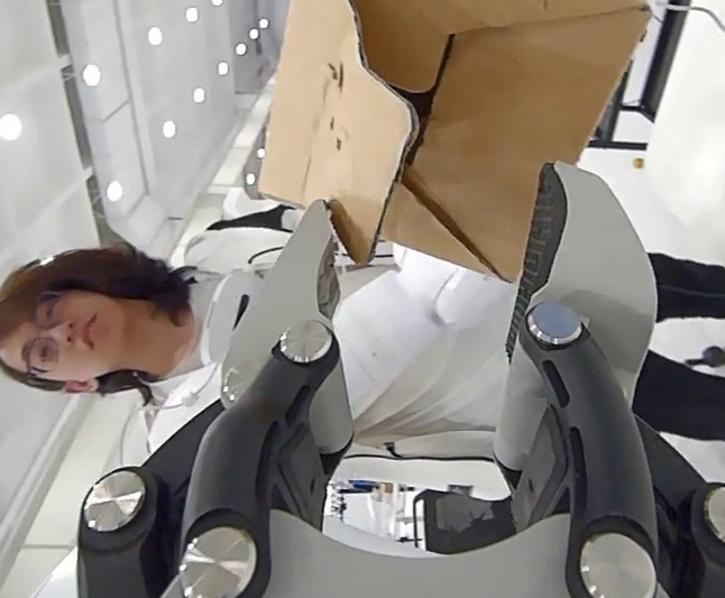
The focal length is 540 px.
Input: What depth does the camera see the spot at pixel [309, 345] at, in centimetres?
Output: I'd estimate 9.5 cm.
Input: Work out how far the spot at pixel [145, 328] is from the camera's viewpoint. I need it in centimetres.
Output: Roughly 89.8 cm from the viewpoint.
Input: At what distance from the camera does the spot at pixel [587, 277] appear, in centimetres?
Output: It's about 9.7 cm away.
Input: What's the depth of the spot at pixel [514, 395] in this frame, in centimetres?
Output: That's 9.8 cm.
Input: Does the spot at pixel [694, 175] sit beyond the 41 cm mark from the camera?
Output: yes
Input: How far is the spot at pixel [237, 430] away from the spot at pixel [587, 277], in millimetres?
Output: Straight line: 63 mm.
